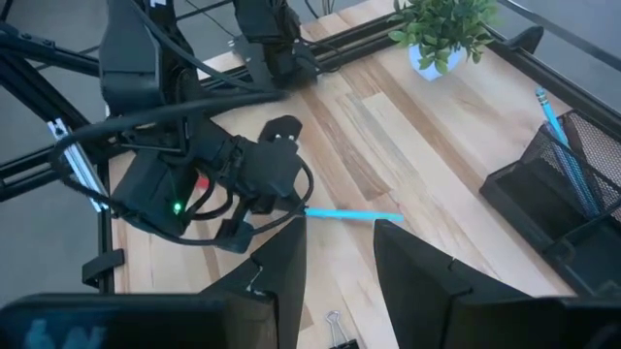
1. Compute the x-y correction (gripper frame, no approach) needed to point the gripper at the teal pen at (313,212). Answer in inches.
left: 0.3; down: 5.8
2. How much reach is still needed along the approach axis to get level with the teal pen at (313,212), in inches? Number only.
11.8
